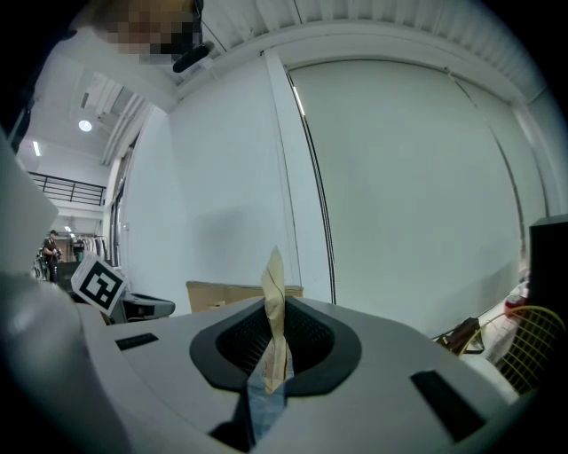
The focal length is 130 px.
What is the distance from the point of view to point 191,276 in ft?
2.008

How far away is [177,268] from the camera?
0.656m

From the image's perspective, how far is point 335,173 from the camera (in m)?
0.568

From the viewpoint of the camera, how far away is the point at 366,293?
48.6 cm

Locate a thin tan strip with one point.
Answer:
(272, 329)

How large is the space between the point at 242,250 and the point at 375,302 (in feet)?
2.014

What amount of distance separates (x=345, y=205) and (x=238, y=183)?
0.479 metres

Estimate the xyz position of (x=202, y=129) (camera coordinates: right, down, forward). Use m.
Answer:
(-0.541, -0.655, 0.697)

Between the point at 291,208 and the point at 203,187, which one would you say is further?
the point at 203,187

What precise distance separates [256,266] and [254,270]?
0.063 feet

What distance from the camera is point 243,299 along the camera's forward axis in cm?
47.4

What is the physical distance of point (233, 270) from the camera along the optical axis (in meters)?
0.532

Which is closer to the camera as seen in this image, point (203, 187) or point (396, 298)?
point (396, 298)

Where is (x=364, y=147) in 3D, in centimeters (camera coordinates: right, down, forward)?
(38.9, -38.8, 53.4)

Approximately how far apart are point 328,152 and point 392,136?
14.27 inches

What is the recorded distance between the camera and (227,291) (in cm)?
50.2

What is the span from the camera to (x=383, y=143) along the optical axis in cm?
50.6

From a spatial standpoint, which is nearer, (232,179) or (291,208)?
(291,208)
